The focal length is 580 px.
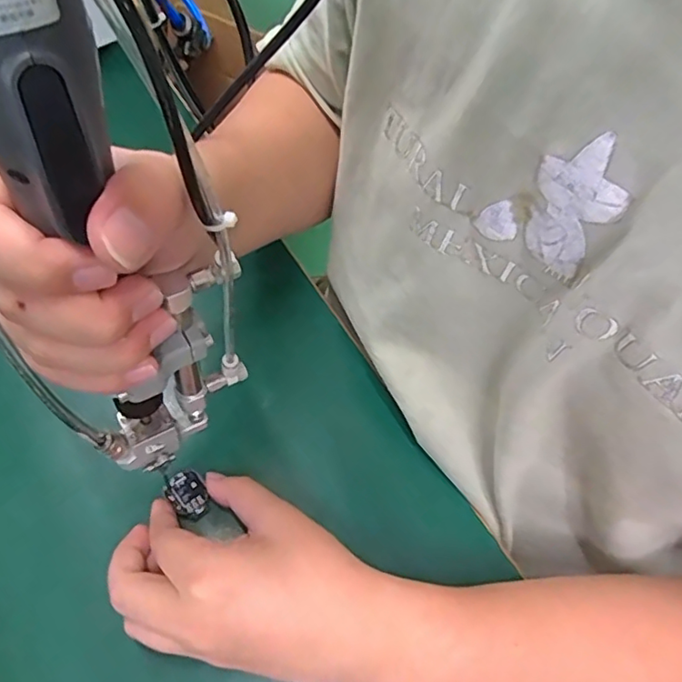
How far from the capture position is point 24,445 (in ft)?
1.148

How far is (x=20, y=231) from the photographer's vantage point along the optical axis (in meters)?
0.164

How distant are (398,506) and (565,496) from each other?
0.094m

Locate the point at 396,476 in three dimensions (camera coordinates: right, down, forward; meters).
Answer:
(0.034, 0.086, 0.370)

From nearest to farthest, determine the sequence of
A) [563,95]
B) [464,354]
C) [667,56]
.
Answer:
[667,56]
[563,95]
[464,354]

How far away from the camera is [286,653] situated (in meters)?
0.274

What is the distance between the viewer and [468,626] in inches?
10.94

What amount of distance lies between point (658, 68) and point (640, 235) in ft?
0.178

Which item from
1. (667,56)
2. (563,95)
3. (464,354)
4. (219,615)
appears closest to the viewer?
(667,56)

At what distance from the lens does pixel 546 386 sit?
28.3 cm

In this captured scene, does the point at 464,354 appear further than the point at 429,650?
Yes

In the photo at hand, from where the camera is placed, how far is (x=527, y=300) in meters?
0.287

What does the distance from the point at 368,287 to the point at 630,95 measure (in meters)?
0.182

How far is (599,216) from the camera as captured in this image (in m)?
0.230

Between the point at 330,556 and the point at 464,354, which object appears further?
the point at 464,354

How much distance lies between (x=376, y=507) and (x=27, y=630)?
0.214 m

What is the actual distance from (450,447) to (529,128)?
0.195 m

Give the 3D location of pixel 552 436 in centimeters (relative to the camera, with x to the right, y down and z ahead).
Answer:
(10.8, 5.0, 30.9)

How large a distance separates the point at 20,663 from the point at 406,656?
0.696ft

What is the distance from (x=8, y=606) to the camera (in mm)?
312

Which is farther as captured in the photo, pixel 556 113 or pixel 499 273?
pixel 499 273

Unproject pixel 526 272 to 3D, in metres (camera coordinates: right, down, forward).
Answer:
(0.085, -0.031, 0.276)

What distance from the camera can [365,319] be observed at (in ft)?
1.207
